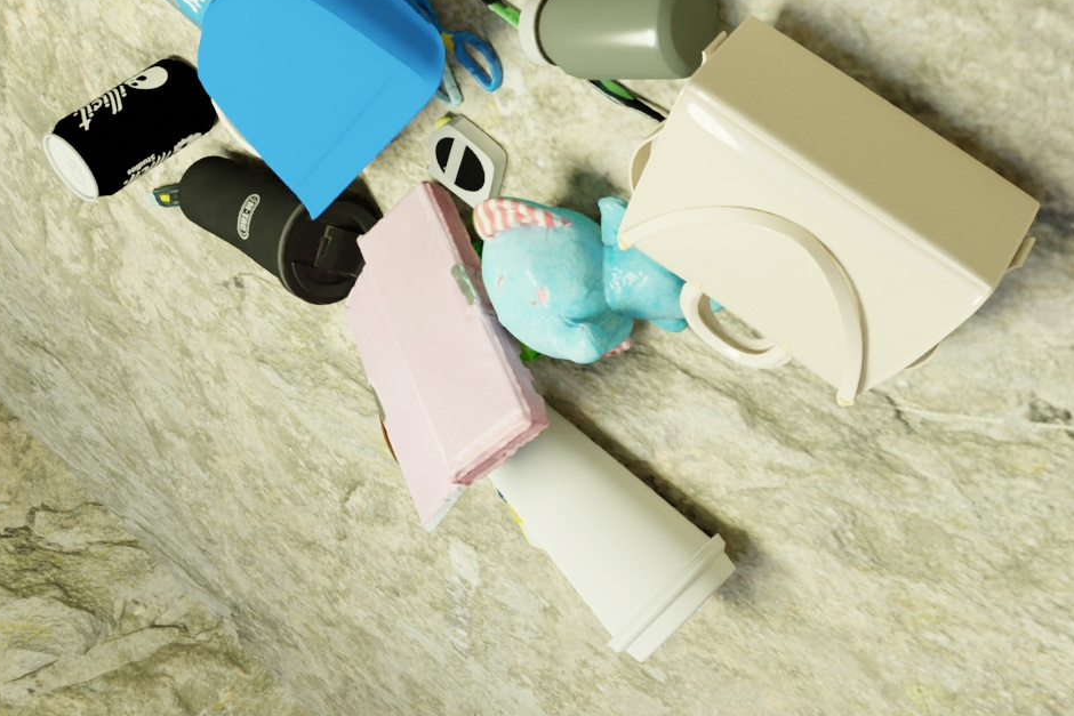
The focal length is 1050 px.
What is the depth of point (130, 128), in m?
0.942
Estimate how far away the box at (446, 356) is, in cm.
82.7
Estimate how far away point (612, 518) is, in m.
0.841
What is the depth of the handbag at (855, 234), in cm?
59.0
